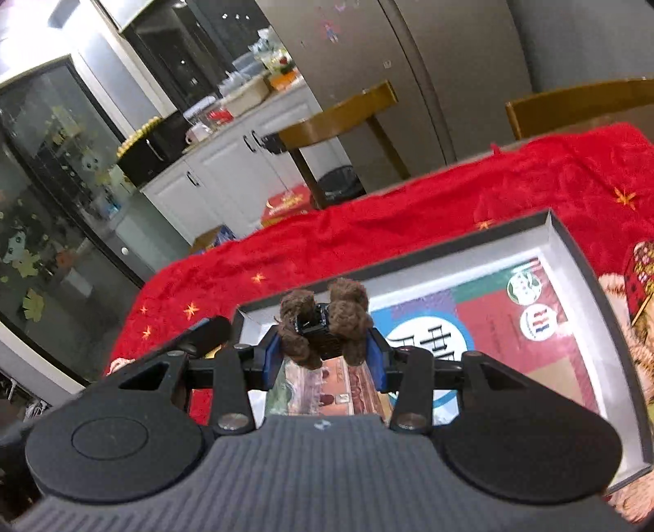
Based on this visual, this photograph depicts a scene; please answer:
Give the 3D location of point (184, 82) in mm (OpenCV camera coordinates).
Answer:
(-987, -1260, 1739)

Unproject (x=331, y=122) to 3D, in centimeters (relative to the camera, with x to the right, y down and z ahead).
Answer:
(2.6, -42.6, 88.1)

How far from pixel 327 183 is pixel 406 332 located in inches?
55.46

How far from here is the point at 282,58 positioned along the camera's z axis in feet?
4.634

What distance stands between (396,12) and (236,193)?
1.372 metres

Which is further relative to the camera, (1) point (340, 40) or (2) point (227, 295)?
(1) point (340, 40)

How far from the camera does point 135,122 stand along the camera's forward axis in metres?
1.813

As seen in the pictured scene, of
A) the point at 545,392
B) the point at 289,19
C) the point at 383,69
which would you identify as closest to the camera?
the point at 545,392

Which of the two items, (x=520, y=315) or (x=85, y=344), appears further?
(x=85, y=344)

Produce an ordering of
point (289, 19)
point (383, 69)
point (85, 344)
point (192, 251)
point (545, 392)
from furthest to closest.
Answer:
1. point (192, 251)
2. point (85, 344)
3. point (383, 69)
4. point (289, 19)
5. point (545, 392)

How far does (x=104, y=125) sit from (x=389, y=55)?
81.07 inches

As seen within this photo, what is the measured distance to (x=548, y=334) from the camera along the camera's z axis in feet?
0.569

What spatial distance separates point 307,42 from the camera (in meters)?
0.925

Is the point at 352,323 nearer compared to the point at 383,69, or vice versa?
the point at 352,323

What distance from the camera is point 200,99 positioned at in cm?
182.7

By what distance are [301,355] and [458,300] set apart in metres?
0.161

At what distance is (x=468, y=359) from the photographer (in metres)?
0.081

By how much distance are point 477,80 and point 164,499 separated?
1.362m

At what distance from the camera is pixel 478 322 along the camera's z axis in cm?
21.3

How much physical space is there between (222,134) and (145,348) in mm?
1425

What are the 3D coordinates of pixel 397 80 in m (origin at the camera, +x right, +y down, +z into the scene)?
(0.286, -0.697, 1.013)

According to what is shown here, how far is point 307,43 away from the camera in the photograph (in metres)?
0.929

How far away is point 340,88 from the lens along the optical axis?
3.465ft
